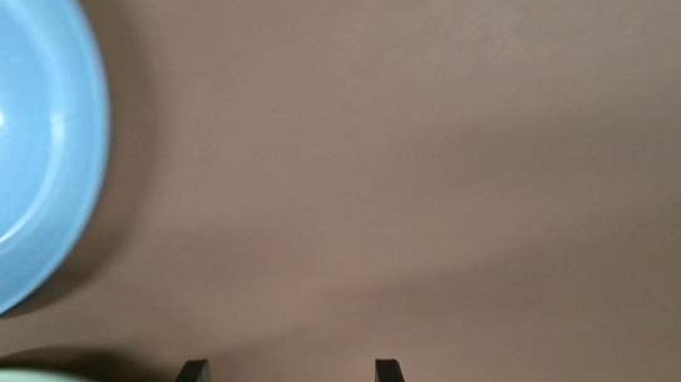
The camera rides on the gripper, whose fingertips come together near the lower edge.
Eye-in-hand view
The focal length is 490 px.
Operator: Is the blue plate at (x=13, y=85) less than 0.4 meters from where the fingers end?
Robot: Yes.
